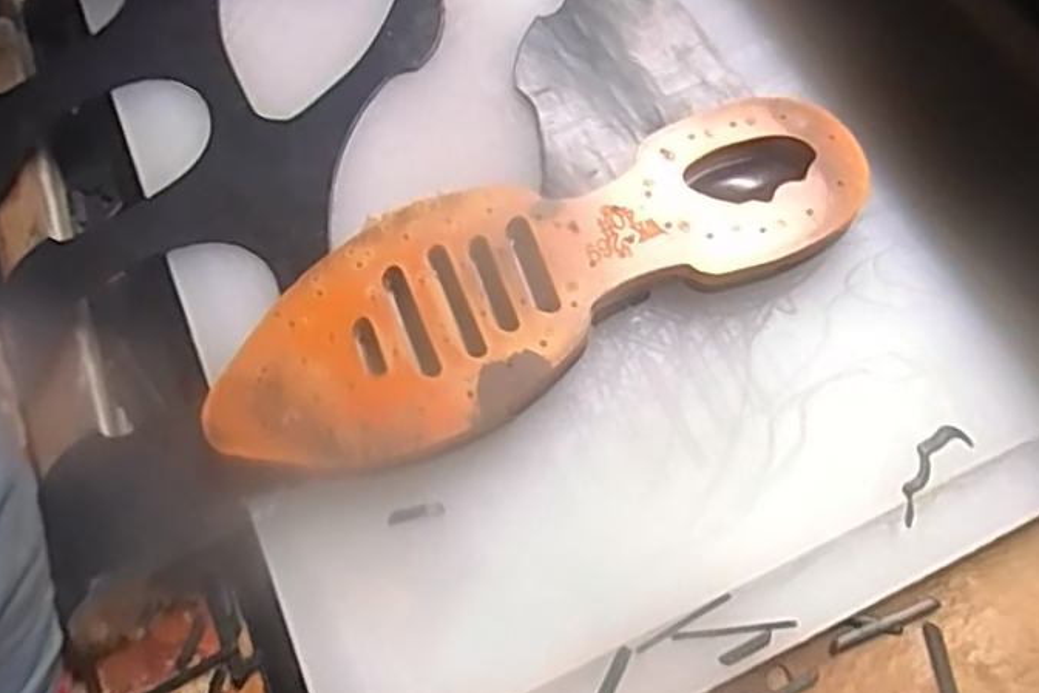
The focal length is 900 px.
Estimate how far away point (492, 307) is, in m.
0.378
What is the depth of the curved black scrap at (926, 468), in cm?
36.7
